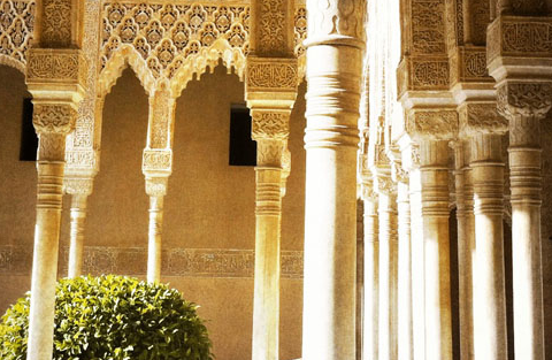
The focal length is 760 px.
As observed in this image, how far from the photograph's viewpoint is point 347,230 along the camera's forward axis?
3769 millimetres

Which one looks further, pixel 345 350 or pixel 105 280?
pixel 105 280

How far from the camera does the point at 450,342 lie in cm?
723

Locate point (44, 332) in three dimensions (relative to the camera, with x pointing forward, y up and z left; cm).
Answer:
(618, -124, 187)

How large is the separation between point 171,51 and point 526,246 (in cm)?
708

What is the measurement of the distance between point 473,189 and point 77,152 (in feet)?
21.1

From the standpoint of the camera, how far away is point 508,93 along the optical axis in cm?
590

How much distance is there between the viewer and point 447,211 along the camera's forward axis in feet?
24.8

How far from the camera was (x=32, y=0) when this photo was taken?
11.6m

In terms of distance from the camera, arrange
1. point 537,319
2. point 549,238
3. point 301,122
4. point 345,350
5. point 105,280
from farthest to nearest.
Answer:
point 301,122, point 549,238, point 105,280, point 537,319, point 345,350

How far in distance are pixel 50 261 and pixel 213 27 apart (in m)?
6.07

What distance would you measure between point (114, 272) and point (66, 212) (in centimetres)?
154

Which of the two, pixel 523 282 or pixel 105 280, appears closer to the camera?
pixel 523 282

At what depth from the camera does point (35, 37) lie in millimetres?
6823

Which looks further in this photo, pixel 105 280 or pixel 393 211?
pixel 393 211

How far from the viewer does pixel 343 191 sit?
3.78 meters

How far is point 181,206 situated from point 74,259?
3.70m

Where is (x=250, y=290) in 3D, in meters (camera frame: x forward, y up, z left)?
(14.82, -2.14, 0.50)

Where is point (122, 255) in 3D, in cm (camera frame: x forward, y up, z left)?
(1485, -148, 299)

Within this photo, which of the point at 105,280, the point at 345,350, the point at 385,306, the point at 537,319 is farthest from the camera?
the point at 385,306

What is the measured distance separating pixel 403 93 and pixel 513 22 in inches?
58.3

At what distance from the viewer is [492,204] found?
6.48 m

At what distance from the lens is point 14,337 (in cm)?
656
